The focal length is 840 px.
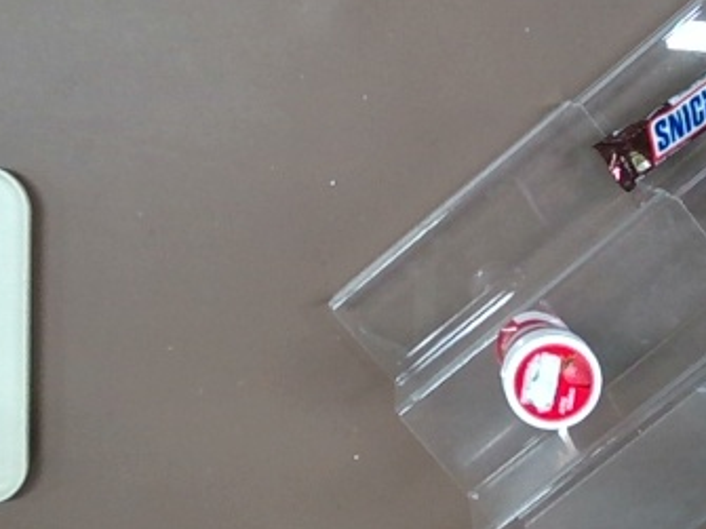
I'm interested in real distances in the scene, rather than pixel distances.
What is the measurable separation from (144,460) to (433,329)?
23.8cm

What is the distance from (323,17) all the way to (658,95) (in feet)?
0.79

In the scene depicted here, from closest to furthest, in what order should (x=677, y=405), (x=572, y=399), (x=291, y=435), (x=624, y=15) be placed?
(x=572, y=399) < (x=677, y=405) < (x=624, y=15) < (x=291, y=435)

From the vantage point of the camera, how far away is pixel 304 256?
60.6cm

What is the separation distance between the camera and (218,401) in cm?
62.7

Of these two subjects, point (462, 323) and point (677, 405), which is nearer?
point (677, 405)

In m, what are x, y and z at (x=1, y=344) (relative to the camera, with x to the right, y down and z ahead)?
(-0.256, 0.059, 0.637)

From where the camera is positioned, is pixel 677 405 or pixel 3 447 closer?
pixel 677 405

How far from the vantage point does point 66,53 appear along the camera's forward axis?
608 millimetres

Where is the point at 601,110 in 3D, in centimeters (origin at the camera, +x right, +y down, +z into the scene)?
(17.3, -10.7, 56.8)

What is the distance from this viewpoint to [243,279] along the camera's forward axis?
2.012ft

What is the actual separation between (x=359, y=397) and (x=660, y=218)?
0.822 feet

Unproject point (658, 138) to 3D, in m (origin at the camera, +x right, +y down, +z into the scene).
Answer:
(0.188, -0.078, 0.502)

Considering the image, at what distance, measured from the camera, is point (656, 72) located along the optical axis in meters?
0.56

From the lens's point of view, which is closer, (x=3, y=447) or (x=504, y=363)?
(x=504, y=363)

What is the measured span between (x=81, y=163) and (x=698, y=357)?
17.90 inches

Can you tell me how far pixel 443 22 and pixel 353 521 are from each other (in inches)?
14.57

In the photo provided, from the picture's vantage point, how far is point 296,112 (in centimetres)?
59.4

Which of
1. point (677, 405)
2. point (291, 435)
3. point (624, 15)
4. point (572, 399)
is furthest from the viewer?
point (291, 435)

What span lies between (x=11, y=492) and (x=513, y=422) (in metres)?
0.38

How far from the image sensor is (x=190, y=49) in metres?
0.60

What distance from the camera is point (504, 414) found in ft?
1.92

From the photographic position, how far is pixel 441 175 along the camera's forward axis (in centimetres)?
59.0
